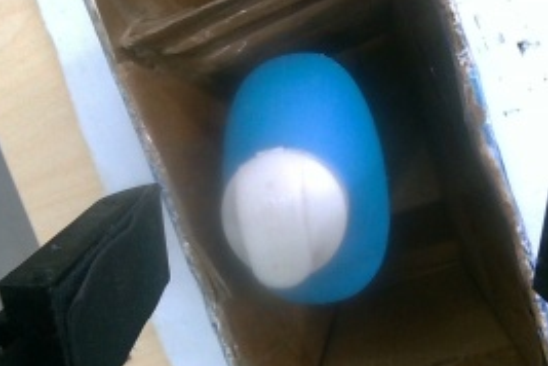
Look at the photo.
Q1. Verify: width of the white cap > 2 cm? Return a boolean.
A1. true

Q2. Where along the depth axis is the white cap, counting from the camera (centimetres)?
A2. 10.6 cm

